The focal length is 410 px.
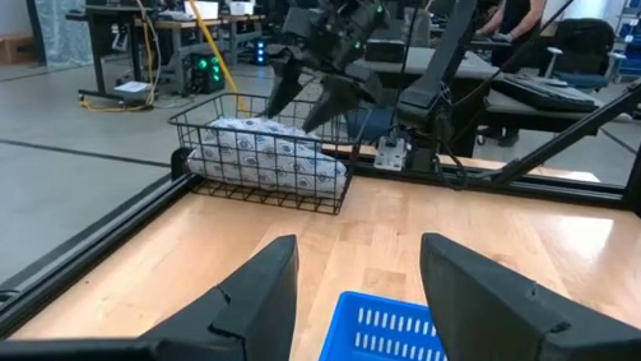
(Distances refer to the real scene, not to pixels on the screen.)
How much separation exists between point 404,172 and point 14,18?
5.75 meters

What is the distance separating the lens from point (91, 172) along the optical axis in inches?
103.87

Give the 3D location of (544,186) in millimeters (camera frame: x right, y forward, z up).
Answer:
(394, 720, -11)

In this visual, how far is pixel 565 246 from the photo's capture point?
567 millimetres

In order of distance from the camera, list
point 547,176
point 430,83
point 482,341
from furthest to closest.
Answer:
1. point 547,176
2. point 430,83
3. point 482,341

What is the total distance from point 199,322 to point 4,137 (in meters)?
3.89

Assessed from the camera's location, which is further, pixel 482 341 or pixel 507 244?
pixel 507 244

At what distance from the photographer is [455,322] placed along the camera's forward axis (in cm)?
8.5

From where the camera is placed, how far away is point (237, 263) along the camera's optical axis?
0.49 metres

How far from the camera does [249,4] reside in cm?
499.7

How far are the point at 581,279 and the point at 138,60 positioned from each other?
453.9cm

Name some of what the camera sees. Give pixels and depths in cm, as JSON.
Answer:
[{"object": "white dotted roll", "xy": [261, 160], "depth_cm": 60.0}]

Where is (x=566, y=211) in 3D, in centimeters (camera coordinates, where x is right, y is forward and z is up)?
(40.2, 67.0, -5.0)

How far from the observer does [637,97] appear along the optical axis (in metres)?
0.62

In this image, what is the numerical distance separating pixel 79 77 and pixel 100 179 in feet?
10.53

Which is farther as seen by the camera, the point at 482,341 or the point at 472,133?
the point at 472,133

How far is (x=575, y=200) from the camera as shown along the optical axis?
27.47 inches

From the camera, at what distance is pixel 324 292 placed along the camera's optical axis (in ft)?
1.48
